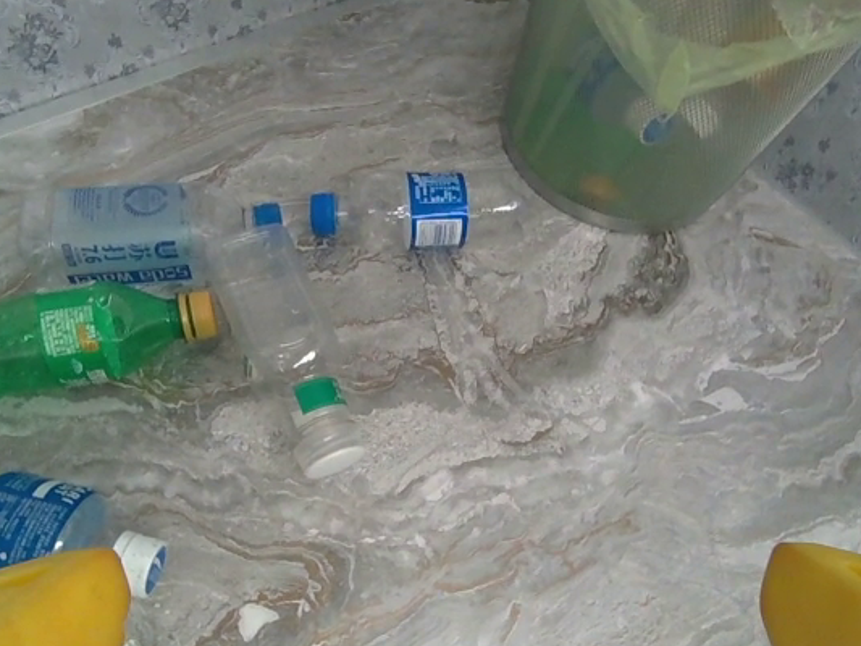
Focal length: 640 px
Taking the blue-printed label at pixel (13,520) as the starting point, is the green bottle up or down in the frame? Answer: up
If we want the gripper closer to the blue-printed label, do we nudge it right or left? Answer: left
Is the green bottle currently left of the gripper? Yes or no? Answer: yes
Would the fingertips stop short of the green bottle with the gripper advancing 0.35 m? Yes or no? Answer: no
